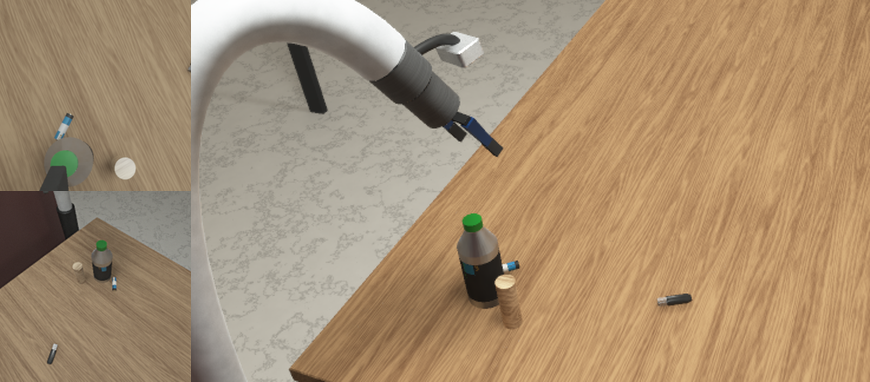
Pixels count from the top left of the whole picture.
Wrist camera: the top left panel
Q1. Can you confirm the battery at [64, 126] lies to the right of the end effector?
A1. nope

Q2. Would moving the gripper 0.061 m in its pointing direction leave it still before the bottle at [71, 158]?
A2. yep

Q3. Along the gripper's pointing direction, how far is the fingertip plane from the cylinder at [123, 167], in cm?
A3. 19.2 cm

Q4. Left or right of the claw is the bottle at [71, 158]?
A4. left

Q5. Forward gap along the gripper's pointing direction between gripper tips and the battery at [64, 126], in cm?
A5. 27.9 cm

